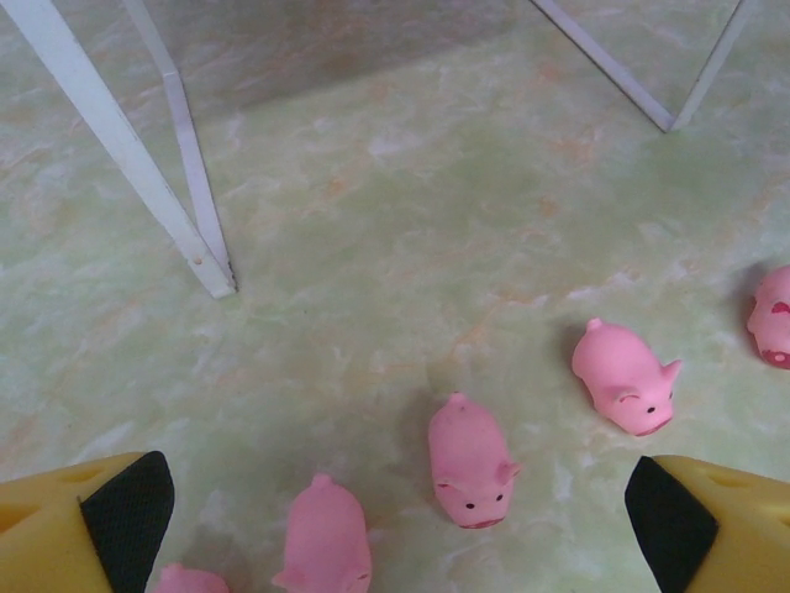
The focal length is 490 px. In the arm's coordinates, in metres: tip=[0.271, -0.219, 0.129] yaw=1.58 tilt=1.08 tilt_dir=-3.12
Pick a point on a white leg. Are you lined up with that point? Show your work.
White leg: at (40, 21)
Where the gripper would land if lowered vertically: (408, 527)
Offset right in the picture ≈ -0.097 m
Offset up in the picture ≈ 0.103 m
Picture right, in the arm's axes = (cos(yaw), sin(yaw)) = (cos(1.58), sin(1.58)) = (-0.009, 1.000)
Picture up, in the arm's axes = (-sin(yaw), cos(yaw)) = (-1.000, -0.009)
Move = offset right * picture right + offset up * picture up = -0.097 * (-0.009, 1.000) + 0.103 * (-1.000, -0.009) = (-0.102, -0.098) m
New position = tip + move = (0.271, -0.219) + (-0.102, -0.098) = (0.169, -0.317) m
Distance to move = sqrt((-0.102)^2 + (-0.098)^2) = 0.141 m
Lined up (within 0.02 m)? 0.141 >= 0.02, so no
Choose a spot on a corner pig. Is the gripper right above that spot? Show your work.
Corner pig: at (327, 552)
Where the gripper would land if lowered vertically: (408, 527)
Offset right in the picture ≈ -0.027 m
Offset up in the picture ≈ -0.012 m
Picture right, in the arm's axes = (cos(yaw), sin(yaw)) = (cos(1.58), sin(1.58)) = (-0.009, 1.000)
Picture up, in the arm's axes = (-sin(yaw), cos(yaw)) = (-1.000, -0.009)
Move = offset right * picture right + offset up * picture up = -0.027 * (-0.009, 1.000) + (-0.012) * (-1.000, -0.009) = (0.012, -0.027) m
New position = tip + move = (0.271, -0.219) + (0.012, -0.027) = (0.283, -0.246) m
Distance to move = sqrt(0.012^2 + (-0.027)^2) = 0.030 m
Lined up (within 0.02 m)? 0.030 >= 0.02, so no
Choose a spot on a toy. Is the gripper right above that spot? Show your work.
Toy: at (630, 386)
Where the gripper would land if lowered vertically: (408, 527)
Offset right in the picture ≈ 0.088 m
Offset up in the picture ≈ 0.048 m
Picture right, in the arm's axes = (cos(yaw), sin(yaw)) = (cos(1.58), sin(1.58)) = (-0.009, 1.000)
Picture up, in the arm's axes = (-sin(yaw), cos(yaw)) = (-1.000, -0.009)
Move = offset right * picture right + offset up * picture up = 0.088 * (-0.009, 1.000) + 0.048 * (-1.000, -0.009) = (-0.049, 0.088) m
New position = tip + move = (0.271, -0.219) + (-0.049, 0.088) = (0.222, -0.131) m
Distance to move = sqrt((-0.049)^2 + 0.088^2) = 0.101 m
Lined up (within 0.02 m)? 0.101 >= 0.02, so no
